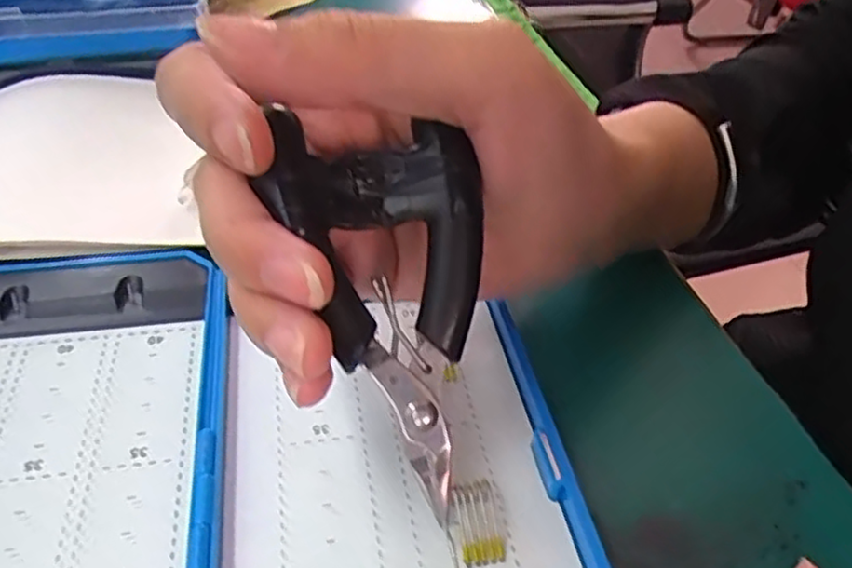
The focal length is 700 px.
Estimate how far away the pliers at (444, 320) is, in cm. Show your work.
Opposite edges: (470, 141), (436, 518)
True size across the view ~ 8.8 cm
Apparent size = sqrt((470 - 436)**2 + (518 - 141)**2) = 379 px
Depth = focal length * true size / apparent size = 700 * 8.8 / 379 = 16.3 cm
